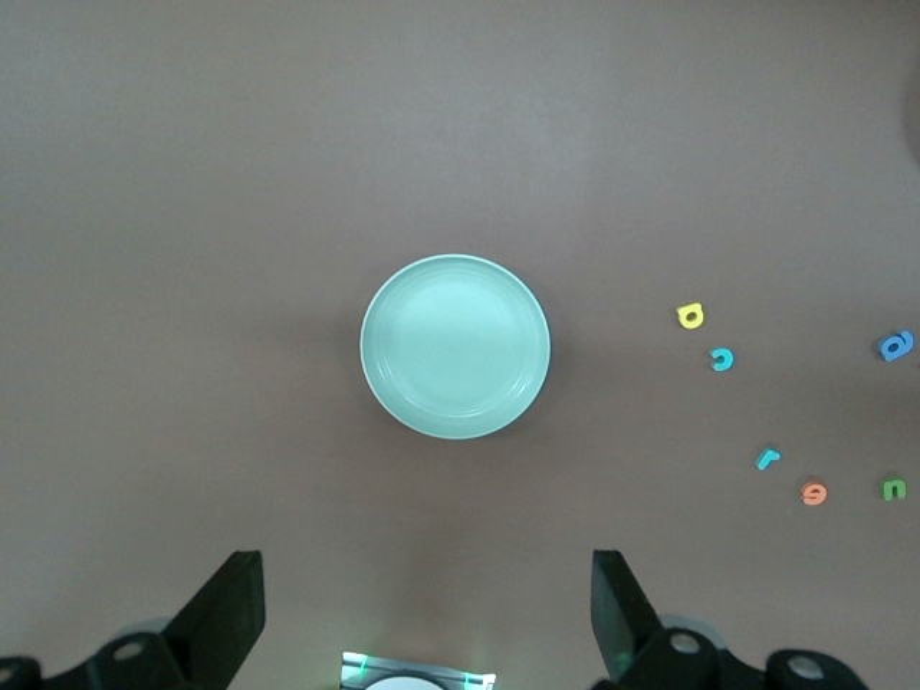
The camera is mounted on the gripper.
[request] How far the fingers are from the green plate seen at column 456, row 345, in inches? Use a full sentence.
[reply] The separation between the fingertips and the green plate seen at column 456, row 345 measures 17.4 inches.
